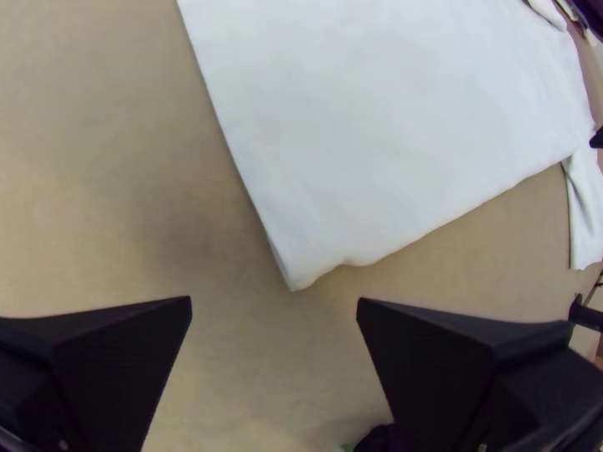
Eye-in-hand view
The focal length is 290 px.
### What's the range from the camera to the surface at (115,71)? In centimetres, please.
Around 13.3 cm.

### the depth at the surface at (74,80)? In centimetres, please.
Close to 12.6 cm.

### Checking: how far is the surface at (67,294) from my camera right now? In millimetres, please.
It's 133 mm away.

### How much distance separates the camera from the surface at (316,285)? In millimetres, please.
Roughly 169 mm from the viewpoint.

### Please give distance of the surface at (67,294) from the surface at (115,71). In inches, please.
It comes to 5.7 in.

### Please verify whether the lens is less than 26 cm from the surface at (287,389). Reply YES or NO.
YES

